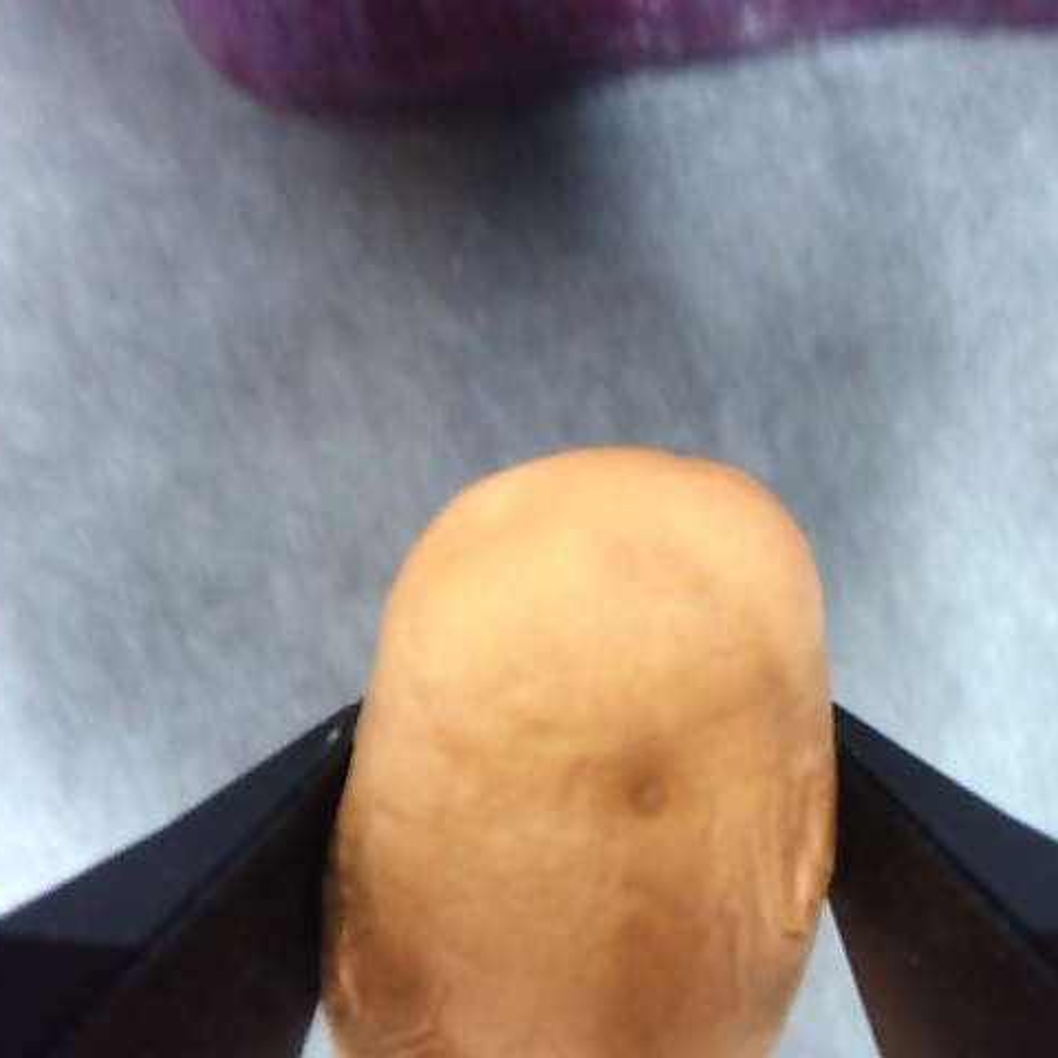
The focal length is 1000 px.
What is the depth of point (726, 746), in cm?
9.1
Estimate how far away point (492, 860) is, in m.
0.088
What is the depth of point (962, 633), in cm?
15.0
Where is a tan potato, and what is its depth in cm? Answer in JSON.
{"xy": [580, 869], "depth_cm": 8.7}
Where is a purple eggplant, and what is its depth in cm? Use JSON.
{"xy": [296, 54], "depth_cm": 11.5}
